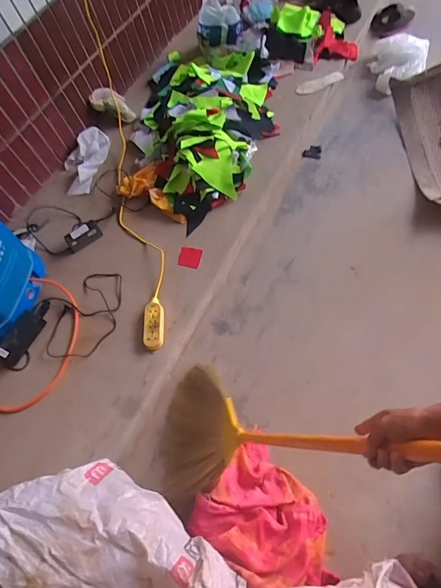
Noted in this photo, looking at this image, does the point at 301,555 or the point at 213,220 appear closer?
the point at 301,555

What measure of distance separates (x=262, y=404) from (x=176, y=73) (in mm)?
1702

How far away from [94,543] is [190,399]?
434 mm

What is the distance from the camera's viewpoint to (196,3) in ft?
7.386

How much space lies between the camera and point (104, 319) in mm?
1278

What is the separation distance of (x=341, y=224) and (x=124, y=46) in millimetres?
1445

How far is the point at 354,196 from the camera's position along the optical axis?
1.457 metres

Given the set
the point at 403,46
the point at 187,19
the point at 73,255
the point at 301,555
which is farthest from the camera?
the point at 187,19

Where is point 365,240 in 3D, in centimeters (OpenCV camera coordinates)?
(51.1, -18.7, 134.0)

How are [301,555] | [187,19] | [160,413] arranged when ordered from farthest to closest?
1. [187,19]
2. [160,413]
3. [301,555]

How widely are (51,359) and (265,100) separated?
1.455 meters

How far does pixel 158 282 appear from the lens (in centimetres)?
131.7

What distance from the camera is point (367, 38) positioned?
2.043m

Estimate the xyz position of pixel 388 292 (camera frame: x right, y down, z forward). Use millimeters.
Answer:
(565, -4, 1281)

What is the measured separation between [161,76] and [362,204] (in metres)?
1.332

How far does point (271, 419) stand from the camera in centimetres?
112.6

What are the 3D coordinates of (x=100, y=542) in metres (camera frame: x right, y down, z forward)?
(-0.253, 0.523, 0.801)

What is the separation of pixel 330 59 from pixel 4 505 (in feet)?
7.269

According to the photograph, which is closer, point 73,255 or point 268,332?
point 268,332

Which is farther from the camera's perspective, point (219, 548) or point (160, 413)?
point (160, 413)

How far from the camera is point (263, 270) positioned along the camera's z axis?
1.362 m

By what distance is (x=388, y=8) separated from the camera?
2.029 metres

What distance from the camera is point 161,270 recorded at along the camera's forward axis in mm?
1347
